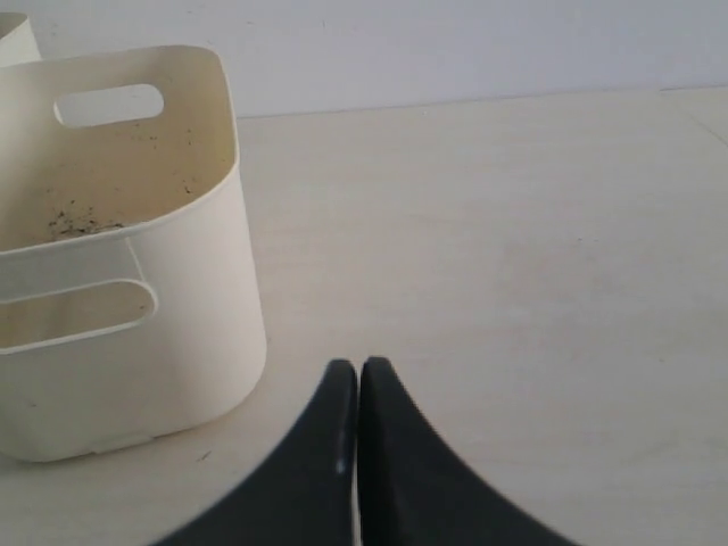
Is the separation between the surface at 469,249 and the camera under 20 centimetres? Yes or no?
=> no
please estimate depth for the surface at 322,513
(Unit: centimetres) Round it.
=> 6 centimetres
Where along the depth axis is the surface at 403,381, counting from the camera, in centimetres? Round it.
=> 33 centimetres
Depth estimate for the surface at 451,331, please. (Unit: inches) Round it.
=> 14 inches
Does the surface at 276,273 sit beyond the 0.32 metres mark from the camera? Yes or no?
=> yes
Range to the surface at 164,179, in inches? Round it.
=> 18 inches
